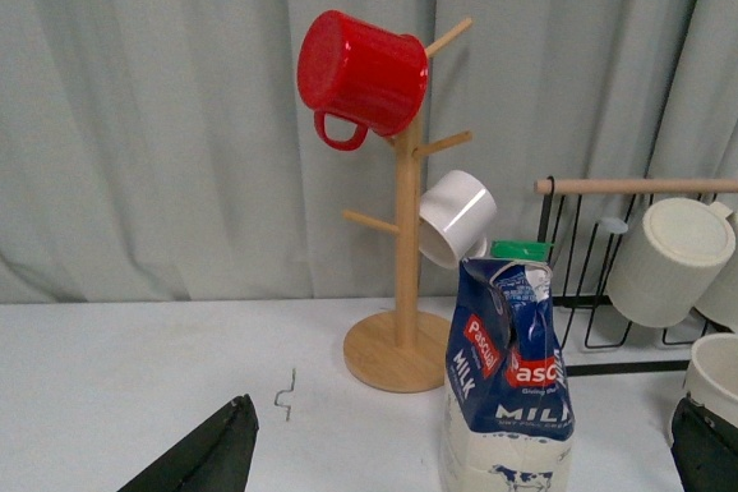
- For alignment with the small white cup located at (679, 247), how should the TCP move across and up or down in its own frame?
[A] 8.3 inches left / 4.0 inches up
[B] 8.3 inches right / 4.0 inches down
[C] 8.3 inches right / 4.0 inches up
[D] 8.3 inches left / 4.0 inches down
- [B]
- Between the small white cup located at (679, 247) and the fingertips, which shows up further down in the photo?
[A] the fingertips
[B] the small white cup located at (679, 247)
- [A]
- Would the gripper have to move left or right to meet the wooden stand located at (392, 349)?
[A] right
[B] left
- [B]
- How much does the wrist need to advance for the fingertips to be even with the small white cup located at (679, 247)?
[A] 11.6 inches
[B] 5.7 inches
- [A]
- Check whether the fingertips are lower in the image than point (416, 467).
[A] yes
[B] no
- [B]
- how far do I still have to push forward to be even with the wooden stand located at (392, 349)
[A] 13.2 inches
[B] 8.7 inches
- [A]
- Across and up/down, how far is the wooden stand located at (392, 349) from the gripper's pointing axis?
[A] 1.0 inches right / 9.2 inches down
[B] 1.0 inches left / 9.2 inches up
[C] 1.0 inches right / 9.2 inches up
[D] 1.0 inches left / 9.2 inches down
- [D]
